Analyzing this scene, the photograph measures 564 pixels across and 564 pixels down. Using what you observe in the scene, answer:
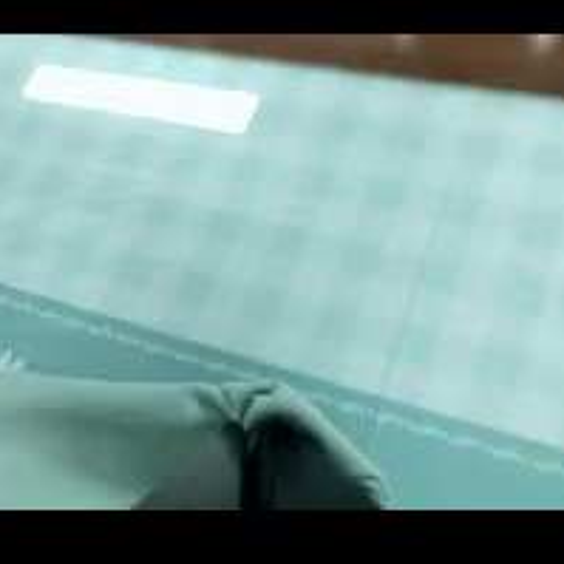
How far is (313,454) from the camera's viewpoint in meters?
0.161

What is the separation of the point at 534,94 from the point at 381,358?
0.332 metres

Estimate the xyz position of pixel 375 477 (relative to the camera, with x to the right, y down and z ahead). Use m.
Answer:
(0.083, 0.173, 0.574)

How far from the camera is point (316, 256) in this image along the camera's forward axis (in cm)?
68.0

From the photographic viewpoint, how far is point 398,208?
0.686m

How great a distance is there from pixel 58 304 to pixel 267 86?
1.167 feet

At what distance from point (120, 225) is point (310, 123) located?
24.7 centimetres

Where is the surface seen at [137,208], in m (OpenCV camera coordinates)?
(-0.168, -0.086, 0.749)

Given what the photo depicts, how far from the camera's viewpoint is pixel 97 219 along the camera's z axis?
2.475ft

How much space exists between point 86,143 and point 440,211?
43.7 centimetres

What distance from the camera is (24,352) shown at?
696 mm

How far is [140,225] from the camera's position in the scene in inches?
29.10

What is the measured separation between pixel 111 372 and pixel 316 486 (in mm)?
558

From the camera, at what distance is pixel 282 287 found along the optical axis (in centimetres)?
67.2

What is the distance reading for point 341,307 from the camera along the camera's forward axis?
65.0 cm

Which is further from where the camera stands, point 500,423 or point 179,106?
point 179,106

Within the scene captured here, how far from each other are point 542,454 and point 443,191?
0.277m

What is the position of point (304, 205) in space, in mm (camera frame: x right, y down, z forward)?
(24, -83, 709)

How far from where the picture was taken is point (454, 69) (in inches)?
29.33
